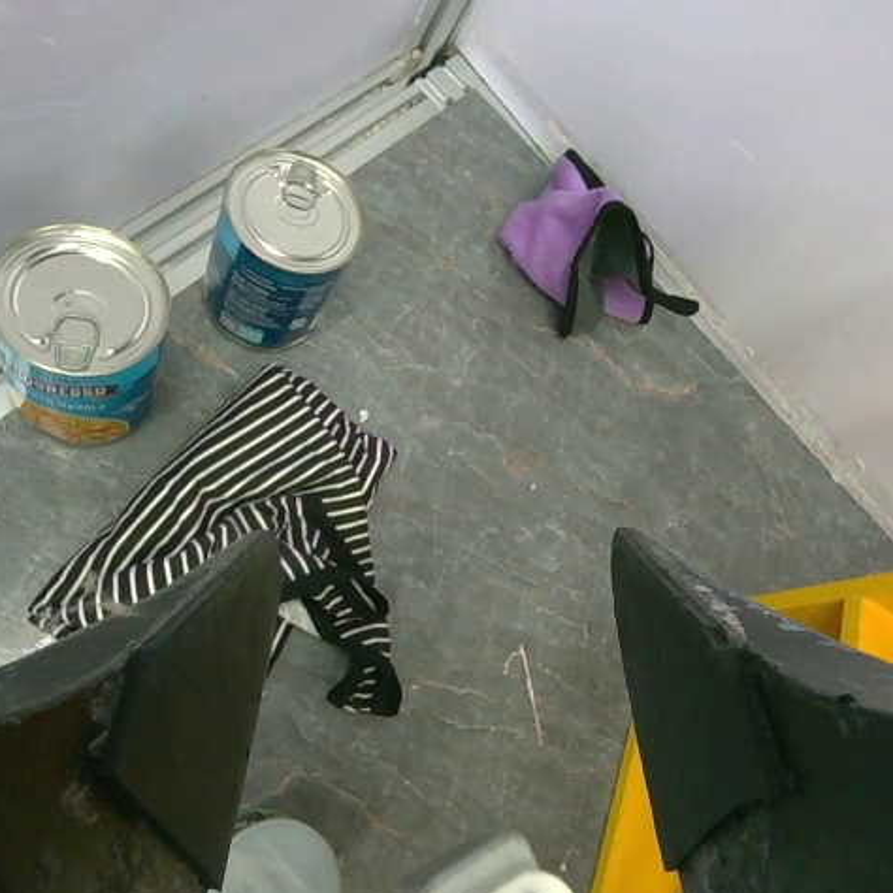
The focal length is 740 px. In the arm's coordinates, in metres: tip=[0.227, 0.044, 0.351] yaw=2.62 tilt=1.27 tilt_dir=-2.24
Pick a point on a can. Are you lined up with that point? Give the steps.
Can: at (76, 296)
Spot straight below the gripper: (206, 664)
Offset right in the picture ≈ -0.096 m
Offset up in the picture ≈ 0.167 m
Picture right, in the arm's axes = (cos(yaw), sin(yaw)) = (cos(2.62), sin(2.62)) = (-0.867, 0.498)
Picture up, in the arm's axes = (-sin(yaw), cos(yaw)) = (-0.498, -0.867)
Move = offset right · picture right + offset up · picture up = -0.096 · (-0.867, 0.498) + 0.167 · (-0.498, -0.867) = (0.000, -0.193) m
Goal = tip + move = (0.227, 0.044) + (0.000, -0.193) = (0.227, -0.149) m
Distance to move = √(0.000² + (-0.193)²) = 0.193 m
Lined up (within 0.02 m)? 0.193 ≥ 0.02, so no
